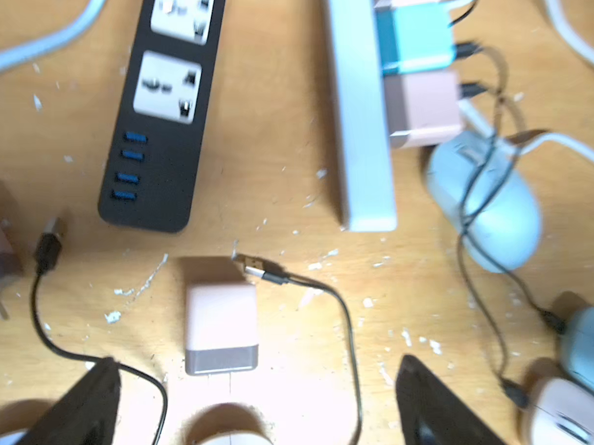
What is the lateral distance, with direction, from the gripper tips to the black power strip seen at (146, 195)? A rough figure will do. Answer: Something like 2 in to the left.
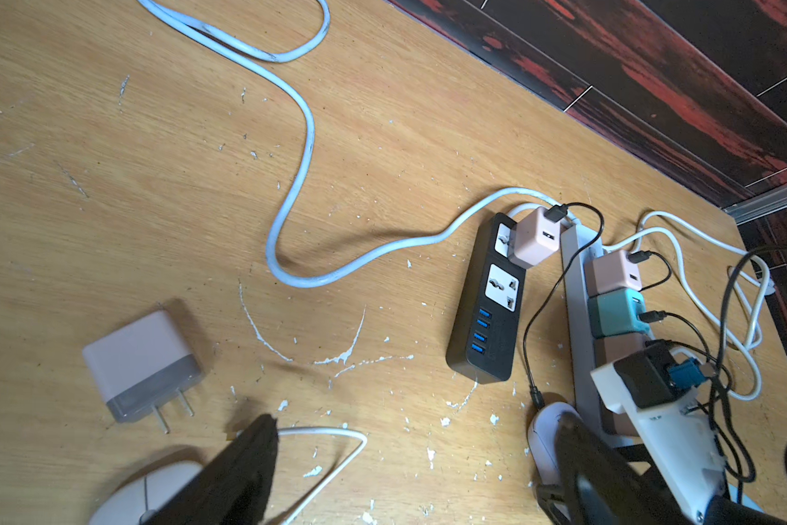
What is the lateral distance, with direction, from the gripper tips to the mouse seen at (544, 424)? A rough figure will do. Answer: Something like 5 in to the right.
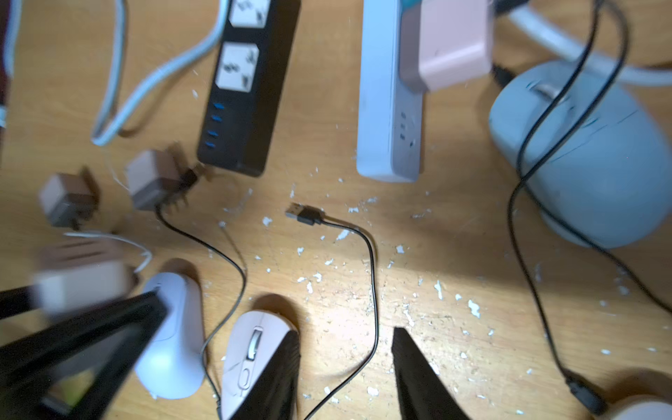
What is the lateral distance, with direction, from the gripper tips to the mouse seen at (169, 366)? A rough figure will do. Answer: Something like 6 in to the left.
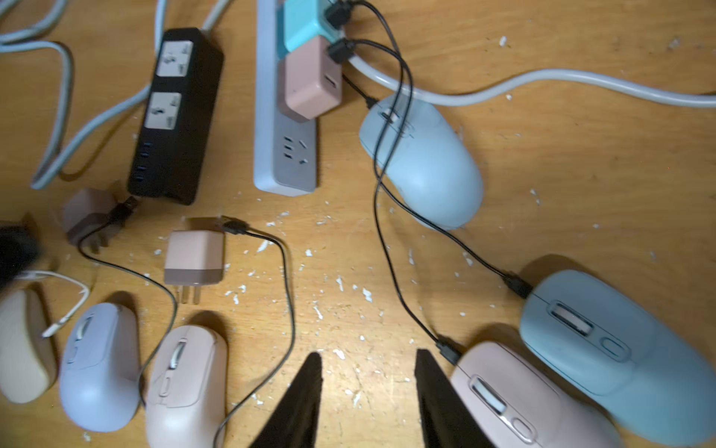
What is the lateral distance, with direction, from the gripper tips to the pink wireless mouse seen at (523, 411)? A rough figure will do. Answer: Something like 3 in to the right.
